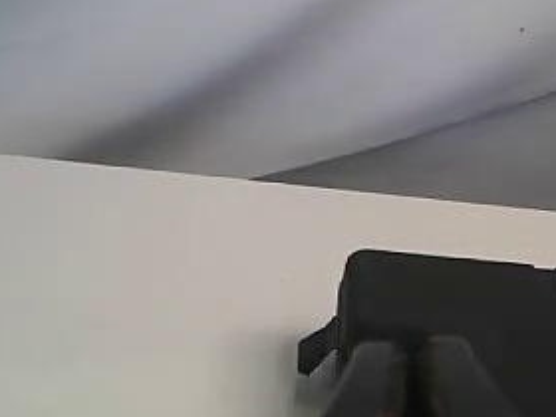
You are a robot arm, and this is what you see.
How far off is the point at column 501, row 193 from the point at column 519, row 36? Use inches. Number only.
7.2

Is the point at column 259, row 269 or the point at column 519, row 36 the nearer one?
point at column 259, row 269

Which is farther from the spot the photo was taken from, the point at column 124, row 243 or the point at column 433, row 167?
point at column 433, row 167

